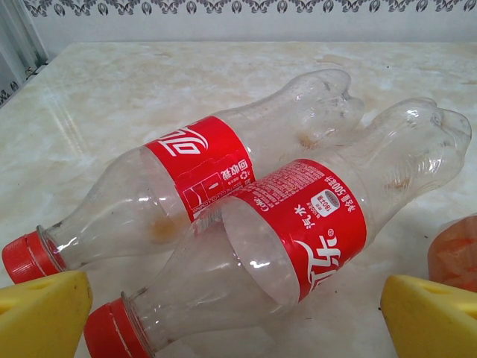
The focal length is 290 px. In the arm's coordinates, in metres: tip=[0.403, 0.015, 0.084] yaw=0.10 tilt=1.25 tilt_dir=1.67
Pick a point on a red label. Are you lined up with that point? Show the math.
Red label: pixel (311, 210)
Spot straight below the gripper: (235, 334)
Offset right in the image ≈ 0.033 m
Offset up in the image ≈ 0.040 m
Image right, in the arm's axes = (cos(yaw), sin(yaw)) = (cos(0.10), sin(0.10)) = (0.995, 0.100)
Image up, in the arm's axes = (-sin(yaw), cos(yaw)) = (-0.100, 0.995)
Move = offset right × image right + offset up × image up = 0.033 × (0.995, 0.100) + 0.040 × (-0.100, 0.995) = (0.029, 0.043) m
Goal = tip + move = (0.403, 0.015) + (0.029, 0.043) = (0.432, 0.058) m
Distance to move = √(0.029² + 0.043²) = 0.052 m
Lined up (within 0.02 m)? 0.052 ≥ 0.02, so no
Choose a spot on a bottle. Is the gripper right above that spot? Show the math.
Bottle: pixel (257, 251)
Spot straight below the gripper: (235, 334)
Offset right in the image ≈ 0.010 m
Offset up in the image ≈ 0.025 m
Image right, in the arm's axes = (cos(yaw), sin(yaw)) = (cos(0.10), sin(0.10)) = (0.995, 0.100)
Image up, in the arm's axes = (-sin(yaw), cos(yaw)) = (-0.100, 0.995)
Move = offset right × image right + offset up × image up = 0.010 × (0.995, 0.100) + 0.025 × (-0.100, 0.995) = (0.007, 0.026) m
Goal = tip + move = (0.403, 0.015) + (0.007, 0.026) = (0.410, 0.041) m
Distance to move = √(0.007² + 0.026²) = 0.027 m
Lined up (within 0.02 m)? 0.027 ≥ 0.02, so no
